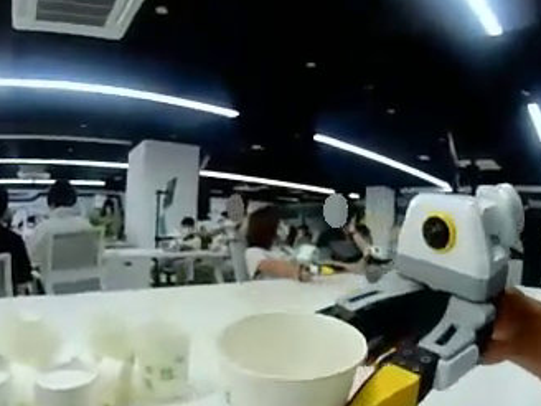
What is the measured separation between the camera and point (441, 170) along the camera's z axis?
5217mm

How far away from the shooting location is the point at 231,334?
16.5cm

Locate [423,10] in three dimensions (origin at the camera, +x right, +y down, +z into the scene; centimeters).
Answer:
(108.9, -148.6, 215.3)

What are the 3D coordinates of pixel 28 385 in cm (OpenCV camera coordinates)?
(-20.8, 14.1, 21.4)

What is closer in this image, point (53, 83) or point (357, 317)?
point (357, 317)

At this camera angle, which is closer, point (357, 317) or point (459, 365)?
point (459, 365)

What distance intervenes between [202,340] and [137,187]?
433.1 cm

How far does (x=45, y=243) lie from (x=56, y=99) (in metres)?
2.59

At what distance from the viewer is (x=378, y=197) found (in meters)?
5.22

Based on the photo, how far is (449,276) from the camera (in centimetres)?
20.5

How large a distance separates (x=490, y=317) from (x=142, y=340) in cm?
32.4

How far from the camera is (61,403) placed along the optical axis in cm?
18.1

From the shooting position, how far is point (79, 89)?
3327mm

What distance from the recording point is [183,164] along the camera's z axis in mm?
4818

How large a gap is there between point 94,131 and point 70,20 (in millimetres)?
2914

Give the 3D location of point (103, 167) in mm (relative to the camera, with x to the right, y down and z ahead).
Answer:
(-2551, -624, 4945)

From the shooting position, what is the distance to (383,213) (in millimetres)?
5186

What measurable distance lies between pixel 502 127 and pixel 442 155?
1.27 m

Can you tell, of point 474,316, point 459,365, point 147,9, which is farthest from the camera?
point 147,9

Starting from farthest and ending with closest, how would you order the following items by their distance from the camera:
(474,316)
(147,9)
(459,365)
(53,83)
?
1. (53,83)
2. (147,9)
3. (474,316)
4. (459,365)

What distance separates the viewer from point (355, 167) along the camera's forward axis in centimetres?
524.0

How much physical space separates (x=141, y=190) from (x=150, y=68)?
1810mm

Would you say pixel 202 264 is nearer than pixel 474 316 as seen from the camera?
No
